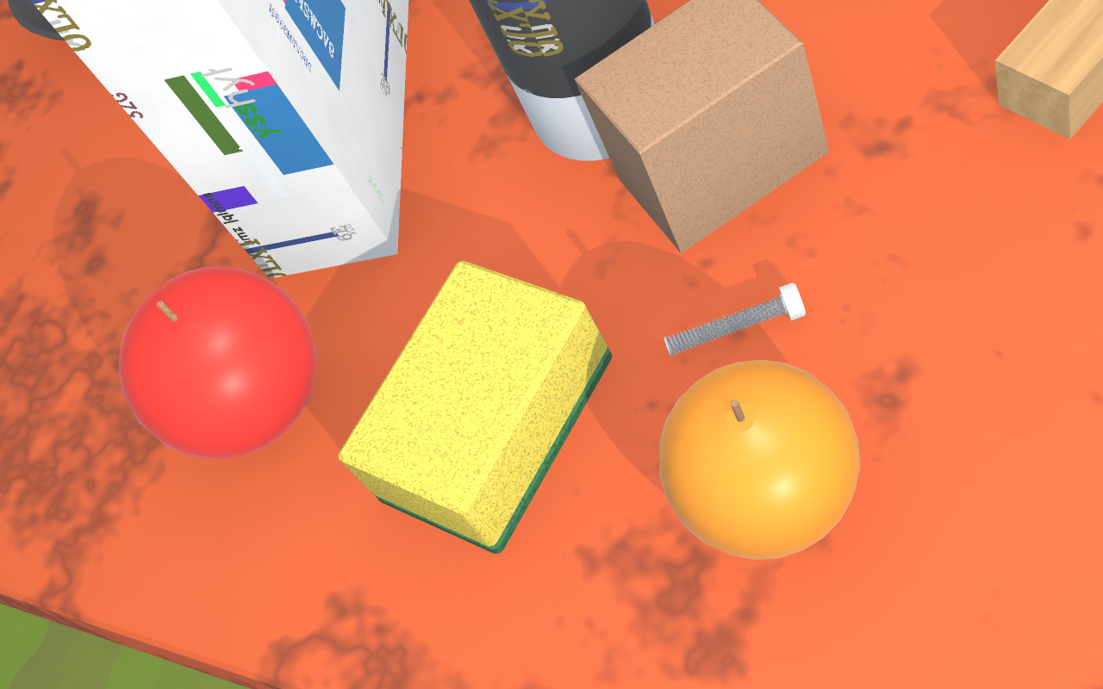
<question>Report the depth value at the box at pixel [706, 114].
A: 32.7 centimetres
B: 125.9 centimetres
C: 80.3 centimetres
D: 51.2 centimetres</question>
<answer>D</answer>
<question>How much distance lies between the box at pixel [706, 114] and the bolt at pixel [739, 320], point to point?
A: 7.3 centimetres
B: 3.4 centimetres</question>
<answer>A</answer>
<question>Straight-line distance, the sponge at pixel [478, 405] to the spot at pixel [944, 288]?
A: 33.7 centimetres
B: 16.6 centimetres
C: 68.4 centimetres</question>
<answer>B</answer>
<question>What distance separates the spot at pixel [247, 107] from the camera?
A: 33.2 centimetres
B: 52.3 centimetres
C: 82.3 centimetres</question>
<answer>B</answer>
<question>Find the depth of the sponge at pixel [478, 405].
A: 29.7 centimetres
B: 50.9 centimetres</question>
<answer>B</answer>
